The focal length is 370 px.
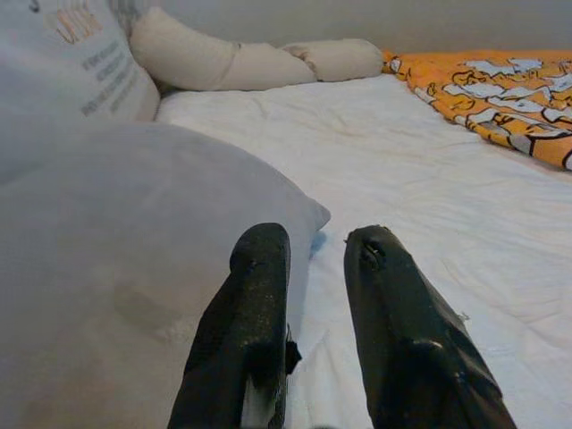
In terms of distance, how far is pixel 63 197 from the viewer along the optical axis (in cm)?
19.1

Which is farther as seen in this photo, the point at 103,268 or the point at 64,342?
the point at 103,268

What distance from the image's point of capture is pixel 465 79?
3.304 ft

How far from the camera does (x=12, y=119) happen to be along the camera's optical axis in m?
0.305

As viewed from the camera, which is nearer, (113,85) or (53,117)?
(53,117)

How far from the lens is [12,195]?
0.189 metres

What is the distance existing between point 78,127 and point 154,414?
365 mm

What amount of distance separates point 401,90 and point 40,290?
98.3 cm

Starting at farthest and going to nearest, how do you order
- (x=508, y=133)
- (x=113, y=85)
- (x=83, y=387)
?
(x=508, y=133), (x=113, y=85), (x=83, y=387)

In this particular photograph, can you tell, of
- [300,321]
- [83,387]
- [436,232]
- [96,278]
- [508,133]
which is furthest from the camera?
[508,133]

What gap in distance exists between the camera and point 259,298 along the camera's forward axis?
0.220 ft

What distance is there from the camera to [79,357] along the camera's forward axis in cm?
13.1

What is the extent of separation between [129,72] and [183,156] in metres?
0.466

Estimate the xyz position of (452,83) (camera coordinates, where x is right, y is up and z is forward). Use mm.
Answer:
(444, 369, 964)

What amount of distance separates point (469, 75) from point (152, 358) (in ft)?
3.832

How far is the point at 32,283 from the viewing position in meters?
0.143

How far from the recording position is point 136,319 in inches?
5.94

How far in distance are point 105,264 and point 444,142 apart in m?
0.658

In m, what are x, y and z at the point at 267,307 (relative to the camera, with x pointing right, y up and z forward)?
(-0.004, -0.016, 0.066)

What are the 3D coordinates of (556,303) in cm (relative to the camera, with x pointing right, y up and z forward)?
(25.6, -7.8, 34.3)

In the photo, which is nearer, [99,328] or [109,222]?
[99,328]

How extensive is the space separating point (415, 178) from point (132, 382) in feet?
1.672

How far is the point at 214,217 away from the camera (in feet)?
0.742
